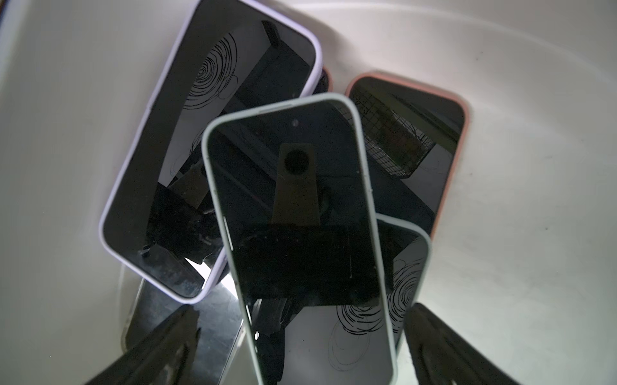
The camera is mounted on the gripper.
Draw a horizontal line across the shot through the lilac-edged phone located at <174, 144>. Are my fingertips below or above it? below
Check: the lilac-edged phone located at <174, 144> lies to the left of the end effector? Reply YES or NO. YES
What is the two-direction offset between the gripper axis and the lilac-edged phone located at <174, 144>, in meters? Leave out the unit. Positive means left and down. [0.074, -0.056]
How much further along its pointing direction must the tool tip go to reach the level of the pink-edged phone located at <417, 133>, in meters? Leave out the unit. 0.064
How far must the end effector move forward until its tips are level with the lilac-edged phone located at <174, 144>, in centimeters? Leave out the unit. 5.7
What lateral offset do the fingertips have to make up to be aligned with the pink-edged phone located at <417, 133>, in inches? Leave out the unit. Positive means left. -2.6
